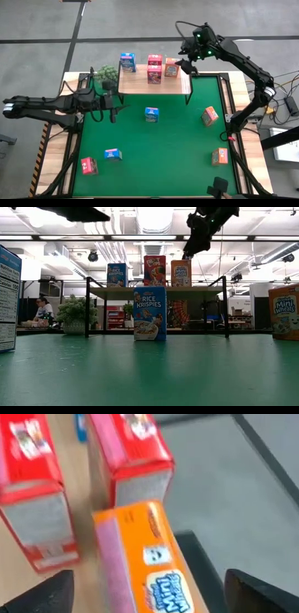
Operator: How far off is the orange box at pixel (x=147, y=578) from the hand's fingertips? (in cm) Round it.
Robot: 3 cm
